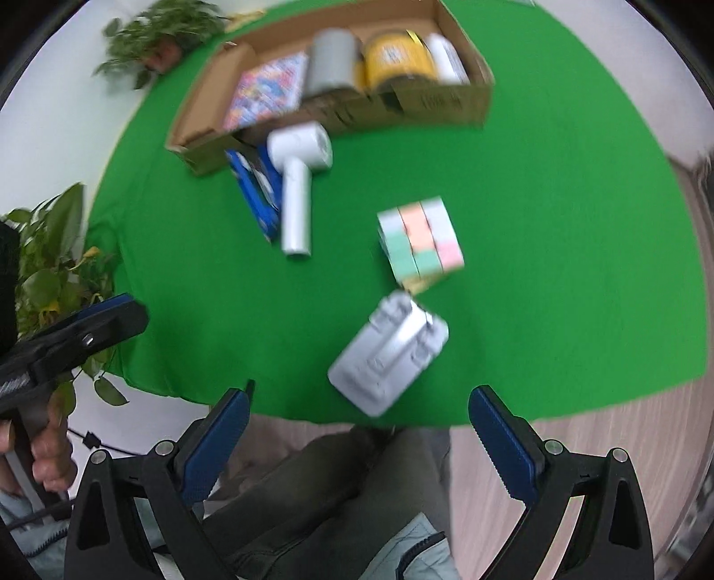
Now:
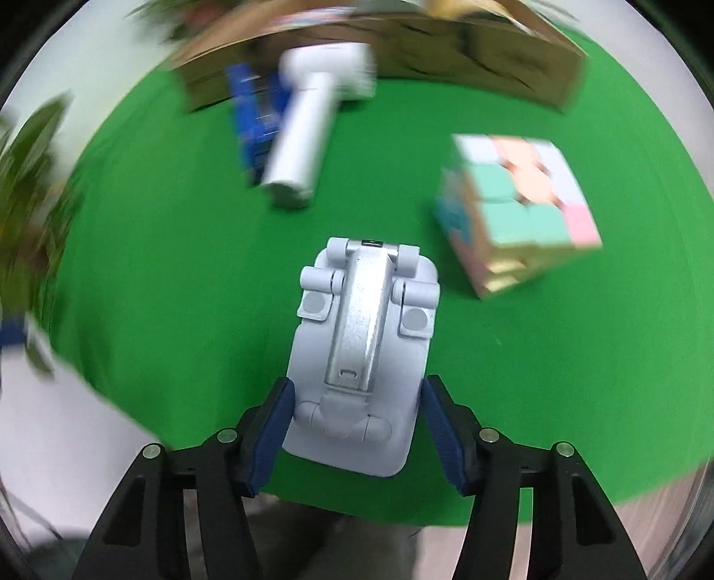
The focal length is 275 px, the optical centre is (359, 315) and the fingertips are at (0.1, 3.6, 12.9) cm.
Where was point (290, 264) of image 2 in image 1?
[312, 296]
